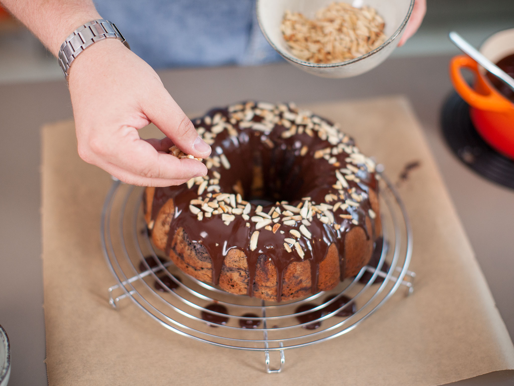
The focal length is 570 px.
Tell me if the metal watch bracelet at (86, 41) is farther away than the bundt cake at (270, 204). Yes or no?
no
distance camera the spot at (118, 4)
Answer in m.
Around 0.739 m.
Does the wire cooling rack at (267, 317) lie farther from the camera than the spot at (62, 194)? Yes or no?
no
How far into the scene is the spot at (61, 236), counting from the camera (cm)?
That's 64.7 cm.
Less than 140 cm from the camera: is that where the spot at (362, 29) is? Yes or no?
yes
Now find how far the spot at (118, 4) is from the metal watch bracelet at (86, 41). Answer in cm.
I'd say 27.1 cm.
